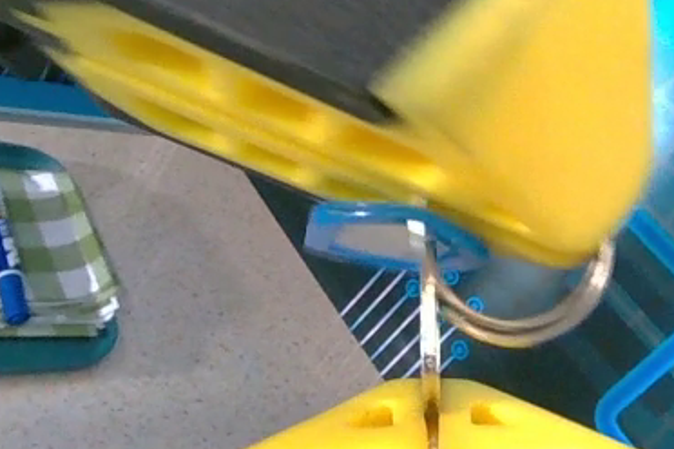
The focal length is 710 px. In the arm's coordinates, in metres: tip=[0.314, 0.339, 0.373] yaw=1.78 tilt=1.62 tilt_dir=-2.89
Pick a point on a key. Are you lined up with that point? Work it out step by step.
Key: pixel (386, 238)
Going straight down, the gripper lands at: (435, 417)
Gap right in the image ≈ -0.019 m
Gap up in the image ≈ 0.006 m
Image right, in the arm's axes = (cos(yaw), sin(yaw)) = (cos(1.78), sin(1.78)) = (-0.208, 0.978)
Image up, in the arm's axes = (-sin(yaw), cos(yaw)) = (-0.978, -0.208)
Move = gap right × image right + gap up × image up = -0.019 × (-0.208, 0.978) + 0.006 × (-0.978, -0.208) = (-0.002, -0.020) m
New position = tip + move = (0.314, 0.339) + (-0.002, -0.020) = (0.312, 0.319) m
Distance to move = √((-0.002)² + (-0.020)²) = 0.02010 m
Lined up (within 0.02 m)? 0.02010 ≥ 0.02, so no
